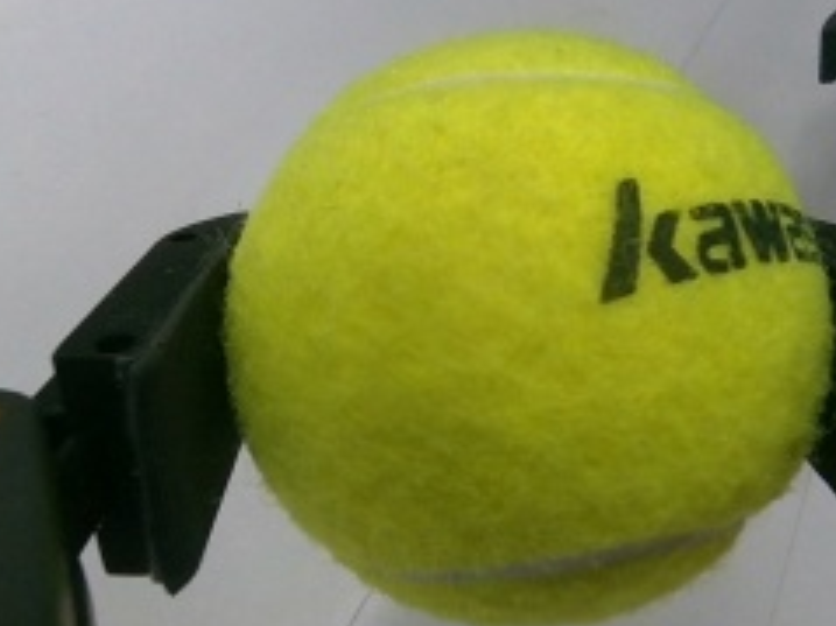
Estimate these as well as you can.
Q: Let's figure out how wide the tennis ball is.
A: about 0.060 m
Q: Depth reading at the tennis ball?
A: about 0.067 m
